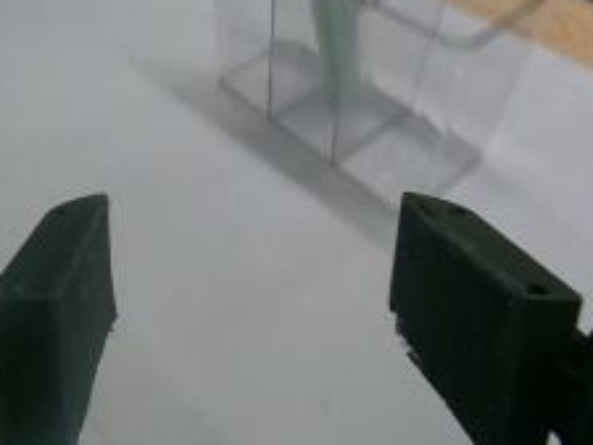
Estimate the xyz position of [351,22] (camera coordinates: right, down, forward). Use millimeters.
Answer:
(20, -75, 218)

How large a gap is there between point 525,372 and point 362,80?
0.559ft

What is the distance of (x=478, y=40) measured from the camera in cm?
19.9

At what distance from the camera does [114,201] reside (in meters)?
0.245

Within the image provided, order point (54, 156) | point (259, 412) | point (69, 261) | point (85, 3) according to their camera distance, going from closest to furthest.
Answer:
point (69, 261) → point (259, 412) → point (54, 156) → point (85, 3)

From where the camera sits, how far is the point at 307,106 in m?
0.261

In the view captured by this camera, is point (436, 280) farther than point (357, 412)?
No

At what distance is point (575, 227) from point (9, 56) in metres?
0.302

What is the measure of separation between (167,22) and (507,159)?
8.11 inches

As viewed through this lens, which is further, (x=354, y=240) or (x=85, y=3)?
(x=85, y=3)

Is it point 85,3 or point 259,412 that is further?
point 85,3

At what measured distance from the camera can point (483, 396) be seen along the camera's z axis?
0.084 metres

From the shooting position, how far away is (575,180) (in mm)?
270

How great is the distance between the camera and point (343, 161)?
266mm

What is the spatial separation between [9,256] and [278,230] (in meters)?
0.112

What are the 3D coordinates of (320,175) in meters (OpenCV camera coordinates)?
(0.010, -0.022, 0.264)

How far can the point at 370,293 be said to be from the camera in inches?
8.86

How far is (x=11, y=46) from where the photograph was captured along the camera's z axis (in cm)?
31.6

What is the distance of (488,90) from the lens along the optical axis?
9.19 inches

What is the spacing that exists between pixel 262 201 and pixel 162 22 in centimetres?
15.8

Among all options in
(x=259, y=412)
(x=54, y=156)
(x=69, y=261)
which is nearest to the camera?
(x=69, y=261)

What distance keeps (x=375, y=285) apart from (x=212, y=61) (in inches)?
6.47

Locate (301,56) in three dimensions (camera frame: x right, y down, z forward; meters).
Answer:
(0.002, -0.071, 0.245)
